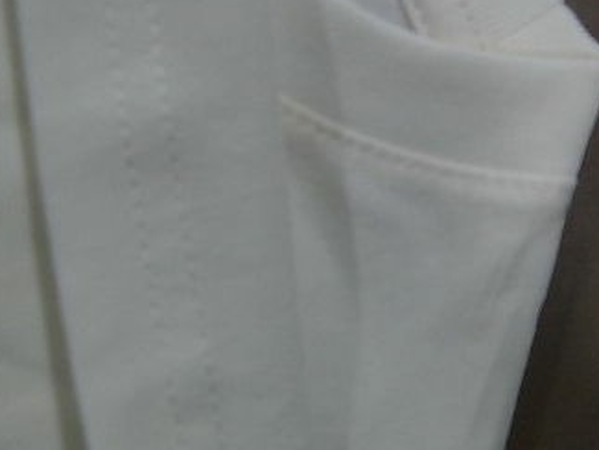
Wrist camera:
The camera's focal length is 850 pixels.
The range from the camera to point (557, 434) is 15.5 centimeters.
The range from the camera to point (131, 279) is 14.4 centimeters.
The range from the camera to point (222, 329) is 14.4 centimeters.
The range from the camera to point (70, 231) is 14.4 centimeters.
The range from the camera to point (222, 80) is 14.3 centimeters.
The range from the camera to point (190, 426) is 14.4 centimeters.
